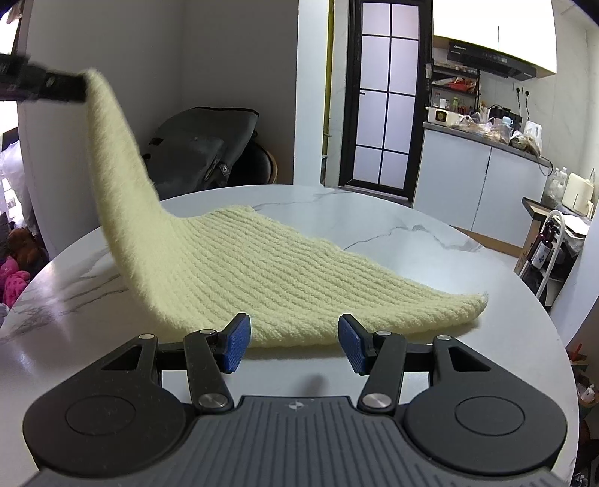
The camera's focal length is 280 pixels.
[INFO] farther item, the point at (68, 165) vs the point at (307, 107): the point at (307, 107)
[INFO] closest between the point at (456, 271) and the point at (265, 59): the point at (456, 271)
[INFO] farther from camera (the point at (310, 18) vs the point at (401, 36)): the point at (401, 36)
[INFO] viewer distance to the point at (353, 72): 198.7 cm
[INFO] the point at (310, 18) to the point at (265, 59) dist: 21.0 cm
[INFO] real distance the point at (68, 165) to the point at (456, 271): 91.4 cm
